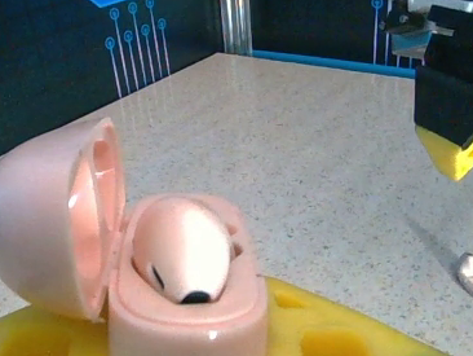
Q: Range to the case? Reply in plain English.
A: The case has a depth from the camera of 2.1 inches.
Q: need width of the whitish earbud
Reply in plain English.
A: For the whitish earbud, the width is 0.5 inches.
Q: Depth reading at the whitish earbud? Reply in plain English.
A: The z-distance from the camera to the whitish earbud is 2.3 inches.
